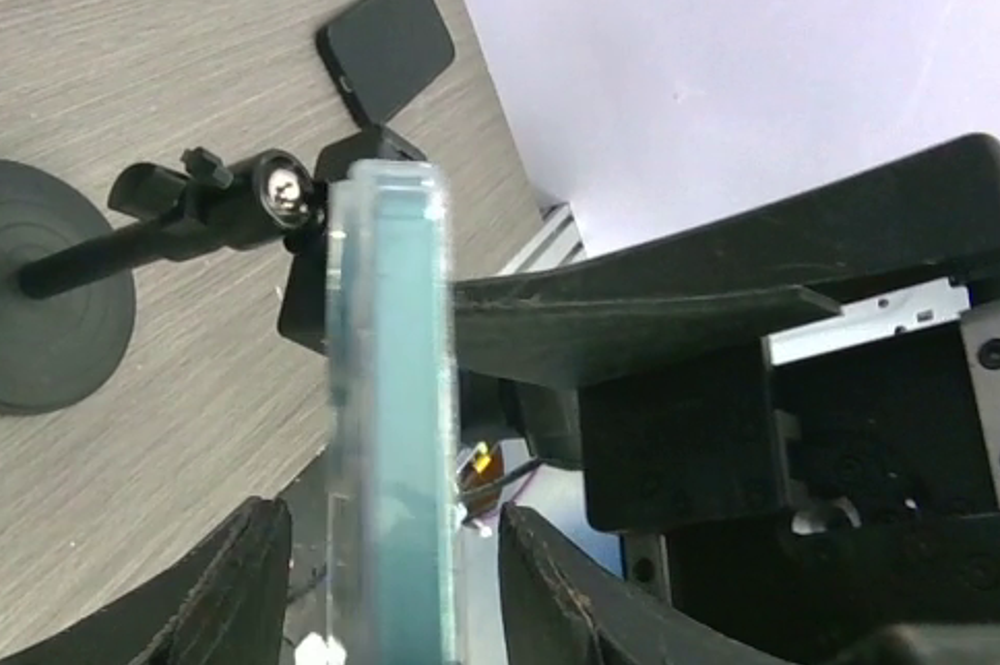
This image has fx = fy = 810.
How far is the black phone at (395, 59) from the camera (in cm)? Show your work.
Actual size ≈ 7.7 cm
Endpoints: (357, 2), (418, 93)
Apparent size = sqrt((418 - 357)^2 + (93 - 2)^2) = 110 px
Depth = focal length * actual size / apparent size = 810 * 7.7 / 110 = 56.7 cm
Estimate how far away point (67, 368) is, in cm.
36.0
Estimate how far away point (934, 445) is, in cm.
16.1
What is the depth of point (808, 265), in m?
0.149
